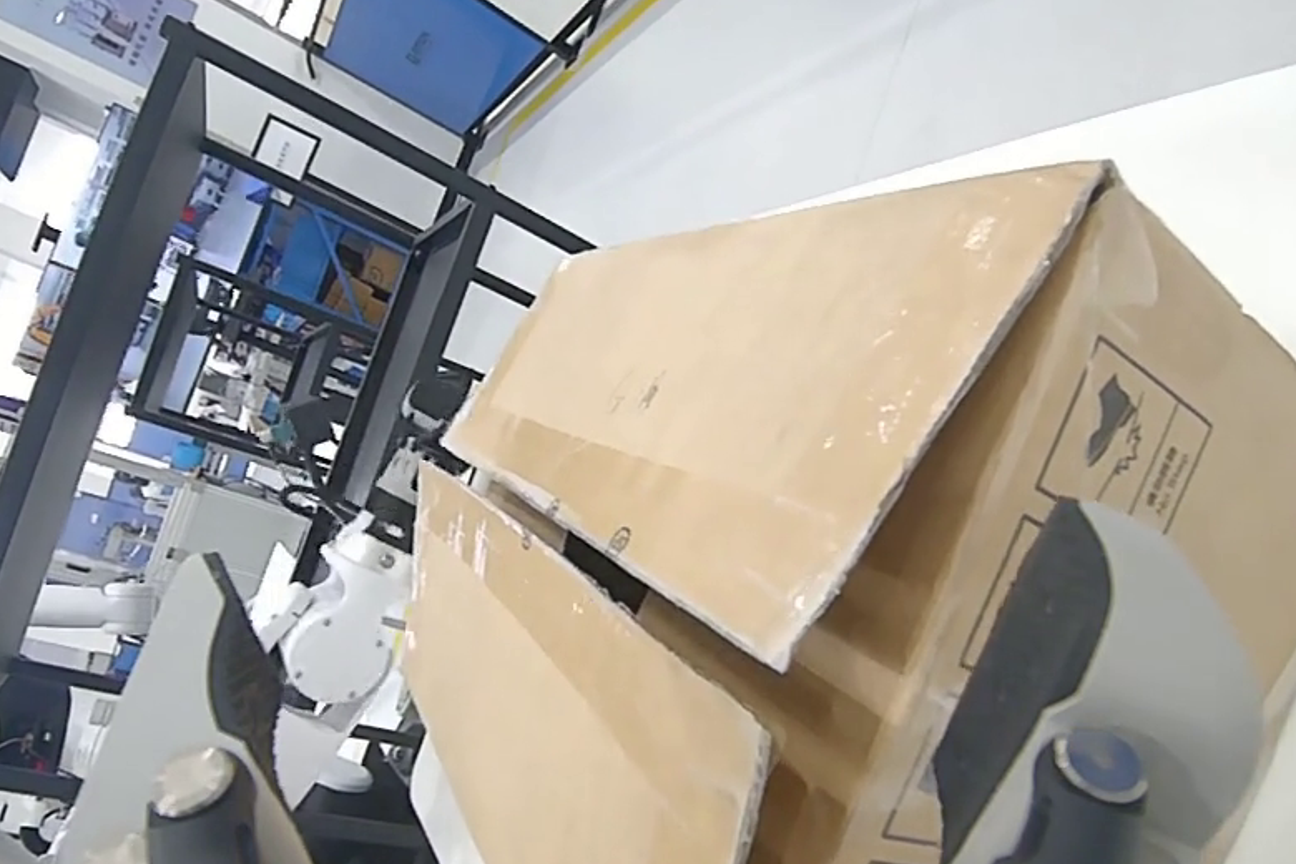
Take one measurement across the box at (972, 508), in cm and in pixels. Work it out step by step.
Physical size ≈ 31.6 cm
Edges: (437, 749), (1293, 364)
Size in the image = √((1293 − 437)² + (749 − 364)²) = 939 px
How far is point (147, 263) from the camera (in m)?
0.912
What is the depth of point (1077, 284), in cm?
15.4
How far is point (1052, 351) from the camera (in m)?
0.155
